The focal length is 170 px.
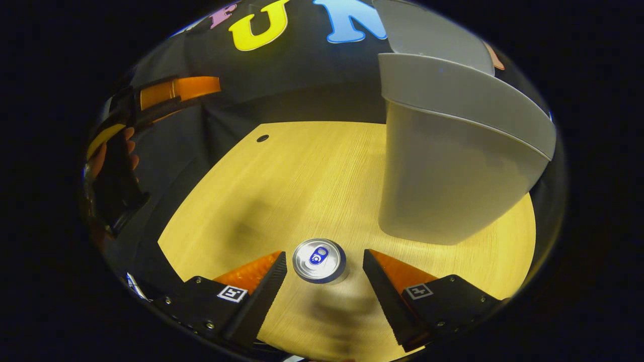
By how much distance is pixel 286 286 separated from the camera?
223 millimetres

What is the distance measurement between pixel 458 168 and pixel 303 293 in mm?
290

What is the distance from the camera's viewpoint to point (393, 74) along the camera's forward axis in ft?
0.248

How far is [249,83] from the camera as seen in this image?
480mm

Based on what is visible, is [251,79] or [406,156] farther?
[251,79]

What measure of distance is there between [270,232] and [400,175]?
0.883 ft

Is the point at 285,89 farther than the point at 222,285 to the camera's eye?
Yes

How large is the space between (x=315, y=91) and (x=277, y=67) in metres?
0.183

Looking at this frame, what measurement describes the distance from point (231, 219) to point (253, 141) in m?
0.385

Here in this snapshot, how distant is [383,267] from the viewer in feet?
0.331

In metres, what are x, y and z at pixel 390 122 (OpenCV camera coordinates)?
(0.059, -0.061, 0.120)

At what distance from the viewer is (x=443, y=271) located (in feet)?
0.578

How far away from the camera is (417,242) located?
231mm

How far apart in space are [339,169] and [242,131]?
0.614 meters

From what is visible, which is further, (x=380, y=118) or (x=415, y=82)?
(x=380, y=118)

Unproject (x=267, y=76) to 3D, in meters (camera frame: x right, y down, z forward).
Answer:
(-0.204, -0.465, 0.441)

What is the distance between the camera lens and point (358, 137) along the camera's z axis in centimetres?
45.7

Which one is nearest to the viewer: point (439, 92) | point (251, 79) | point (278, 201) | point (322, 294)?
point (439, 92)

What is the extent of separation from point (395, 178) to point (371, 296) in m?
0.210

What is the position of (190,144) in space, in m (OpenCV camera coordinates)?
(-0.790, -0.278, 0.685)

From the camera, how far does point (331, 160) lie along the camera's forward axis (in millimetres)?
411

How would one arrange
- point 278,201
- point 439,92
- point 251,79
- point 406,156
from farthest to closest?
point 251,79 → point 278,201 → point 406,156 → point 439,92

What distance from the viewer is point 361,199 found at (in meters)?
0.316
